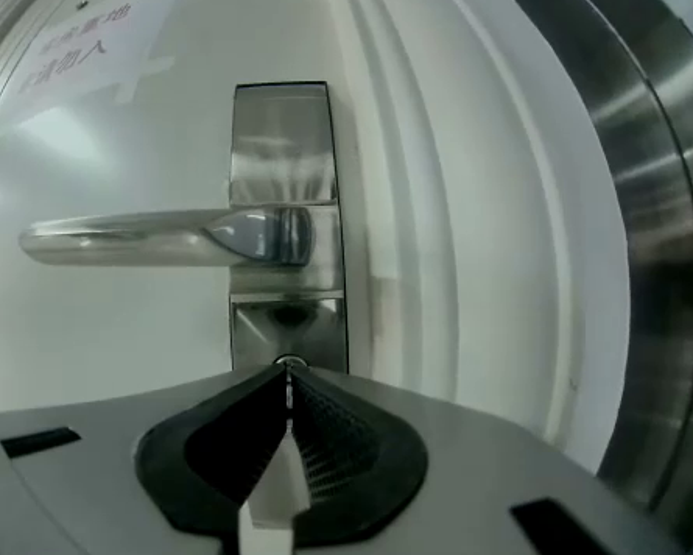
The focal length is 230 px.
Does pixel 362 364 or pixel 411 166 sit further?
pixel 362 364

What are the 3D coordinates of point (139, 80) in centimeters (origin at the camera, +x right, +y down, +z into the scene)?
(-17.3, -17.4, 11.0)

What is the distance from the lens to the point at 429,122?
0.124 metres

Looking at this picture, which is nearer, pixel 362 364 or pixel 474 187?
pixel 474 187

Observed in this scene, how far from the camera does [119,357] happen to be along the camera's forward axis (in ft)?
0.366

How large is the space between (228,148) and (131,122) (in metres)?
0.097

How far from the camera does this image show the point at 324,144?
138 mm

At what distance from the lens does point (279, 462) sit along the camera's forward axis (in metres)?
0.129

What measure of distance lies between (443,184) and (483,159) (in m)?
0.031

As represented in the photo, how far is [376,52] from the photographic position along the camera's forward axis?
0.125 meters

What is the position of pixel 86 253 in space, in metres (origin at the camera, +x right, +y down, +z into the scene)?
(-0.103, -0.007, 0.058)

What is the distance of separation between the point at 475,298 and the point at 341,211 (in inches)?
3.59

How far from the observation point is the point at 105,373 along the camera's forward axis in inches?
4.25

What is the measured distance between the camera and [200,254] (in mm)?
70

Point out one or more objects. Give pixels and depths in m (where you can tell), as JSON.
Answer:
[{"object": "silver lever handle", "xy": [162, 236], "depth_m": 0.063}, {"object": "dark metal-and-glass panel", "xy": [676, 243]}, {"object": "steel lock plate", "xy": [284, 142], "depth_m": 0.133}]

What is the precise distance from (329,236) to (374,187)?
0.134 feet

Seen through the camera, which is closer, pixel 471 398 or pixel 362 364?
pixel 471 398

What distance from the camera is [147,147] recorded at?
0.116m
